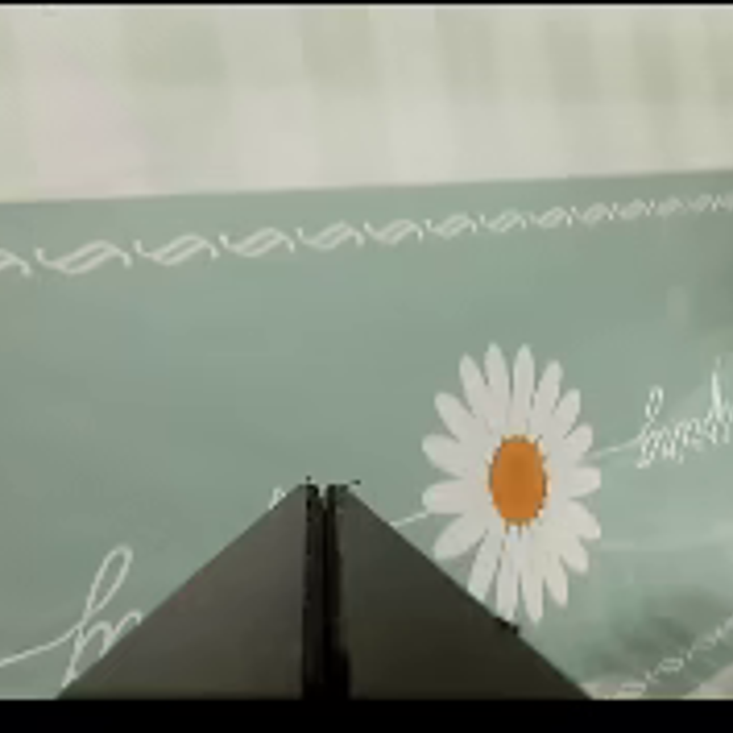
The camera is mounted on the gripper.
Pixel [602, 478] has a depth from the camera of 48.6 cm.
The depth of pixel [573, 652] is 45.8 cm.
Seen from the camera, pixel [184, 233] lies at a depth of 34.4 cm.
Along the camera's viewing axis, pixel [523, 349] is 45.7 cm out.
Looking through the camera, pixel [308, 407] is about 37.1 cm away.
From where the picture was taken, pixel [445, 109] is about 43.9 cm away.
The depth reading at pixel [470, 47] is 45.3 cm.
